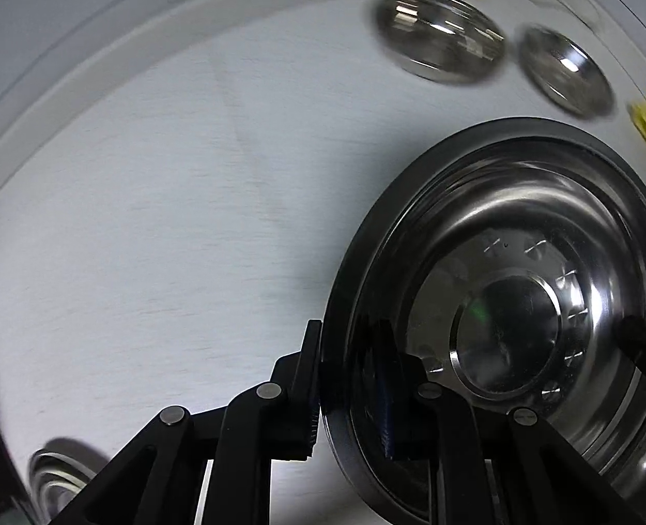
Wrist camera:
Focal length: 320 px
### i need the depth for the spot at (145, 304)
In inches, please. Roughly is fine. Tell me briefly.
Roughly 8 inches from the viewpoint.

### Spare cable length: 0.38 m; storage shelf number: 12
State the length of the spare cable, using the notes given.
0.38 m

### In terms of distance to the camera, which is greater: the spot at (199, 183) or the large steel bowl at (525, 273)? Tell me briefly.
It would be the spot at (199, 183).

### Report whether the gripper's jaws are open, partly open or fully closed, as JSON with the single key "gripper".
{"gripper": "partly open"}

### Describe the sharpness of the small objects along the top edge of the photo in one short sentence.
They look somewhat blurry.

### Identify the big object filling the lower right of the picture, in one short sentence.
It is a shiny stainless steel bowl.

